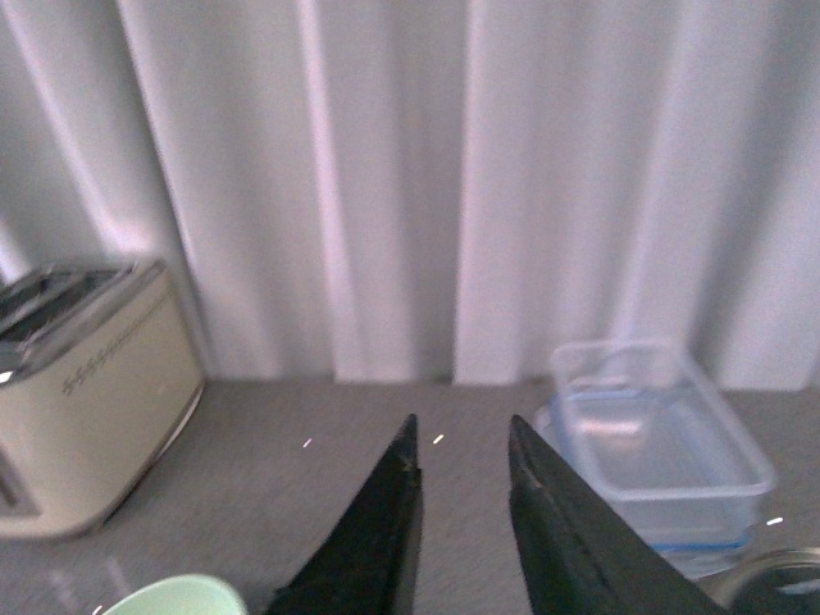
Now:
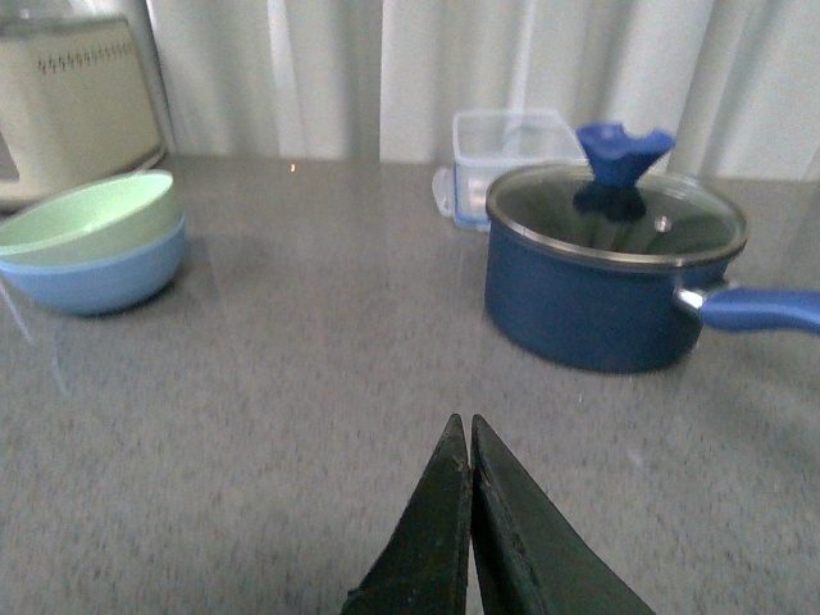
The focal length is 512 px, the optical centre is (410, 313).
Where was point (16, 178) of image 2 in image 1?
[40, 514]
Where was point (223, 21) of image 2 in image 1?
[271, 250]
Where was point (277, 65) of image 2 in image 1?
[334, 295]
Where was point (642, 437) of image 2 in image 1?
out of view
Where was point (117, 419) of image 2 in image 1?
out of view
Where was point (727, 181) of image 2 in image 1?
out of view
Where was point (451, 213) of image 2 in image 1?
hidden
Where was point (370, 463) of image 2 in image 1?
out of view
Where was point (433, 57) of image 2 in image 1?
[522, 286]
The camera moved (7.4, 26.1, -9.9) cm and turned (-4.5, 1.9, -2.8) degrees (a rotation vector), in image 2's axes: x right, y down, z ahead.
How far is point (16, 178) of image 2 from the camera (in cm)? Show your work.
Same point in image 1: (40, 514)
Lens distortion: small
Without the rotation = (40, 514) rotated by (4.5, -1.9, 2.8) degrees = (15, 455)
Shift in y = 455 - 178 = 277 px
Pixels from centre = 455 - 313 = 142 px
Depth = (focal length × move down - pixels from centre × move ahead) / shift = (512 × 26.1 - 142 × (-9.9)) / 277 = (13363.2 - (-1405.8)) / 277 = 14769 / 277 = 53.3 cm
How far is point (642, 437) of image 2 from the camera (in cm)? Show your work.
Same point in image 1: out of view, so can't triangulate
Depth ≈ 29.2 cm
